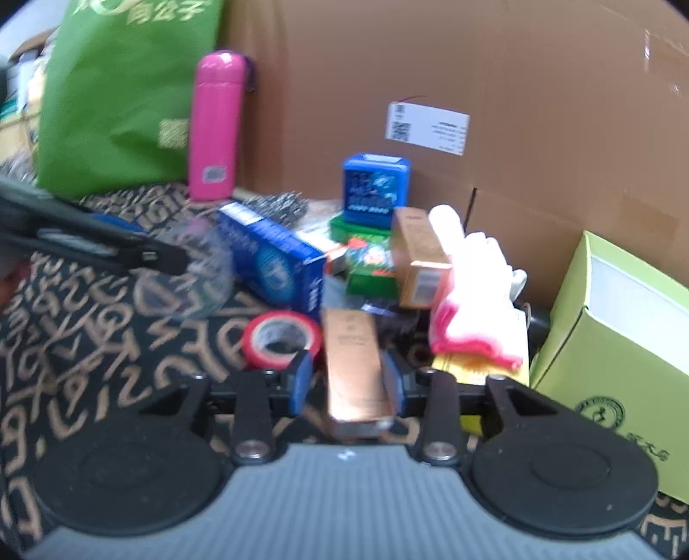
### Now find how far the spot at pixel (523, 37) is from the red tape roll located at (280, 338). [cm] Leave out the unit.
31.2

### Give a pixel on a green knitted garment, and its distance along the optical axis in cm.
Not found

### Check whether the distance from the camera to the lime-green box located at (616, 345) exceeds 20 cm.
No

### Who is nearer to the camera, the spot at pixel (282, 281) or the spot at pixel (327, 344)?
spot at pixel (327, 344)

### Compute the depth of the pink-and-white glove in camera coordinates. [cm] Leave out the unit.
17.0

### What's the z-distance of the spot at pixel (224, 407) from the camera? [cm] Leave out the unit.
8.6

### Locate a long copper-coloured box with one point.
(353, 371)

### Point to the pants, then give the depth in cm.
Not in this picture

